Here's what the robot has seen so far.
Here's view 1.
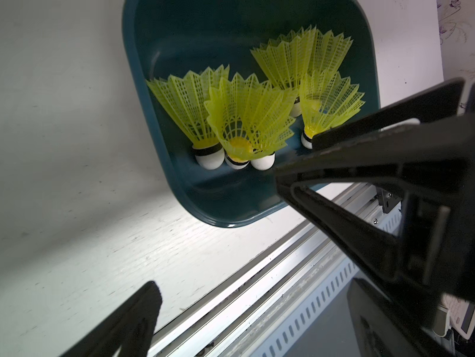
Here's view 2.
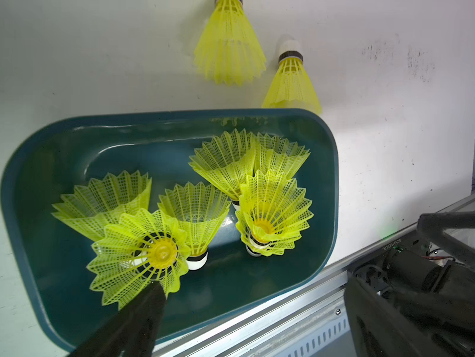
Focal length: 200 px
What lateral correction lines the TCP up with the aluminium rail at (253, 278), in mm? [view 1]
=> My estimate is 5 mm left.
